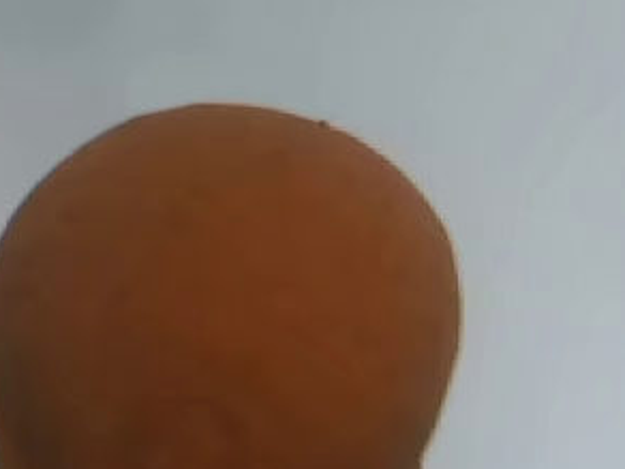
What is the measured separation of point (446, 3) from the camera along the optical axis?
0.32m

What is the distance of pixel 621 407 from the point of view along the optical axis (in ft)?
1.06

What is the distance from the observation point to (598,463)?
1.067 ft

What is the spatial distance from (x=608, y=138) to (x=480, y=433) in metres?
0.09

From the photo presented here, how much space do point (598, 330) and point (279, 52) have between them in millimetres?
122

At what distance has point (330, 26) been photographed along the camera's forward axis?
0.32 meters

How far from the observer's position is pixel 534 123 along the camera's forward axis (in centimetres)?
32.3

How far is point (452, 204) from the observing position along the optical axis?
32.3cm

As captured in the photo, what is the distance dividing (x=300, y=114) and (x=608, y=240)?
0.312 ft

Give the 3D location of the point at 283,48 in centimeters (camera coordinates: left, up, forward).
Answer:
(0.9, 5.4, 32.2)

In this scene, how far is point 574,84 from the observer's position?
1.057 ft

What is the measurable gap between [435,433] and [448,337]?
0.03 metres

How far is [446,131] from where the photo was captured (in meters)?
0.32

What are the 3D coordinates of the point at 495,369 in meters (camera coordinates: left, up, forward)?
(-0.053, -0.039, 0.324)

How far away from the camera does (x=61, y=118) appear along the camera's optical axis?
1.061 ft

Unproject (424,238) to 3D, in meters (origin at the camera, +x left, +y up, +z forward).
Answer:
(-0.032, -0.001, 0.320)
